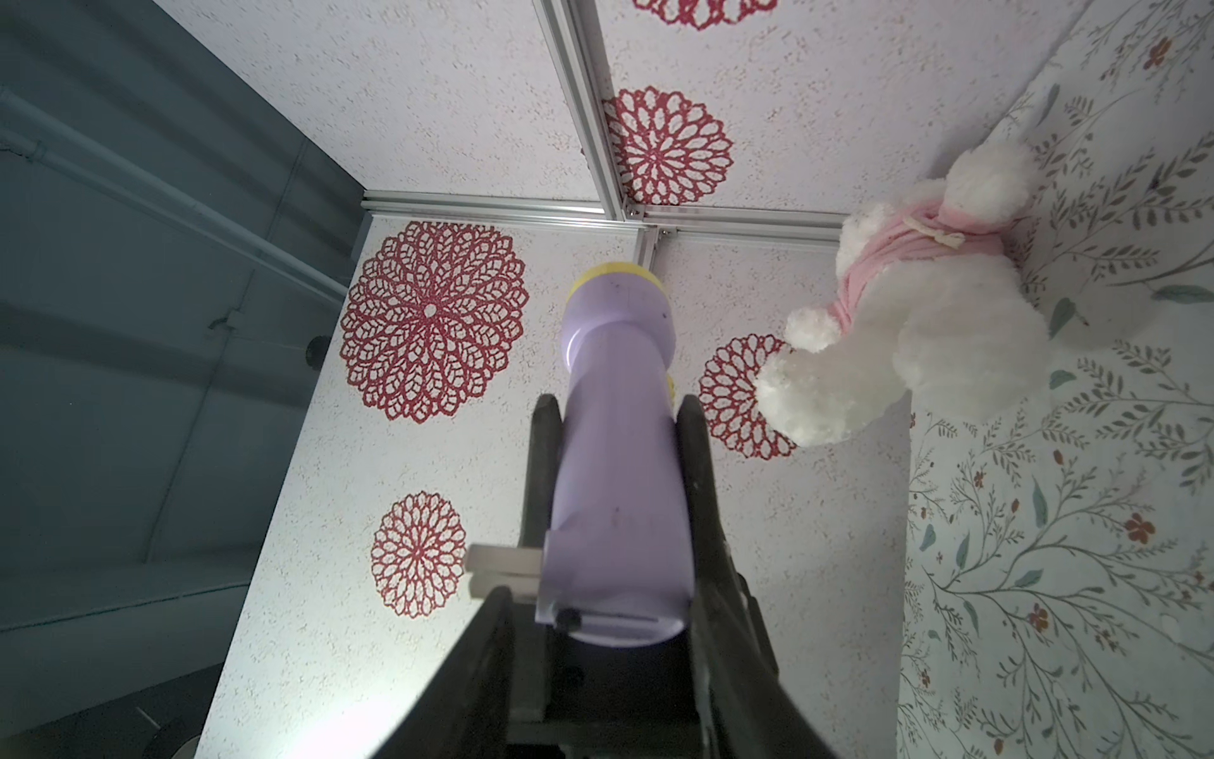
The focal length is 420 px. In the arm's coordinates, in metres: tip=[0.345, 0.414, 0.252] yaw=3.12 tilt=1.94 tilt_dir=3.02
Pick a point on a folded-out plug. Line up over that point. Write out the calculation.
Folded-out plug: pixel (502, 570)
Where the gripper would land: (618, 619)
Gap right in the image ≈ -0.004 m
Gap up in the image ≈ -0.007 m (measured in the arm's xy plane; from this camera angle, the point appears above the landing spot)
Image right, in the arm's axes = (cos(yaw), sin(yaw)) = (cos(3.12), sin(3.12)) = (-1.000, 0.022)
Image up, in the arm's axes = (-sin(yaw), cos(yaw)) = (-0.022, -1.000)
Move = gap right · image right + gap up · image up = -0.004 · (-1.000, 0.022) + (-0.007) · (-0.022, -1.000) = (0.004, 0.007) m
Target = tip + move = (0.345, 0.414) + (0.004, 0.007) = (0.349, 0.421) m
Distance to move = √(0.004² + 0.007²) = 0.008 m
Lined up already (within 0.02 m)? 0.008 < 0.02, so yes
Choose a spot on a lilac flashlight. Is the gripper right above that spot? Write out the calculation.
Lilac flashlight: pixel (616, 500)
Where the gripper would land: (618, 619)
Gap right in the image ≈ 0.007 m
Gap up in the image ≈ -0.023 m (measured in the arm's xy plane; from this camera angle, the point appears above the landing spot)
Image right, in the arm's axes = (cos(yaw), sin(yaw)) = (cos(3.12), sin(3.12)) = (-1.000, 0.022)
Image up, in the arm's axes = (-sin(yaw), cos(yaw)) = (-0.022, -1.000)
Move = gap right · image right + gap up · image up = 0.007 · (-1.000, 0.022) + (-0.023) · (-0.022, -1.000) = (-0.006, 0.023) m
Target = tip + move = (0.345, 0.414) + (-0.006, 0.023) = (0.339, 0.437) m
Distance to move = √((-0.006)² + 0.023²) = 0.024 m
Lined up (within 0.02 m)? 0.024 ≥ 0.02, so no
